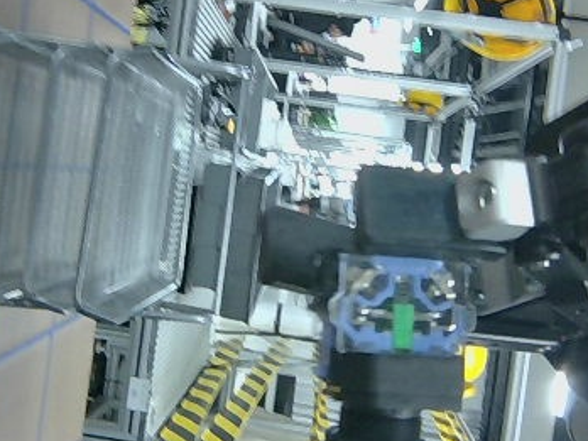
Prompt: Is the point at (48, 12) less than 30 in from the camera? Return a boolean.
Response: False

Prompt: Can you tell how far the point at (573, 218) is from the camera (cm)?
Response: Around 25.3 cm

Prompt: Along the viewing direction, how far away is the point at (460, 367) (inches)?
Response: Around 12.7 in

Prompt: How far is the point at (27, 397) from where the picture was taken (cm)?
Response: Around 110.5 cm

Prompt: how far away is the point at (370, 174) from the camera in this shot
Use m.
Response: Around 0.281 m

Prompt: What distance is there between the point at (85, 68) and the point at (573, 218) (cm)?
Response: Around 63.4 cm

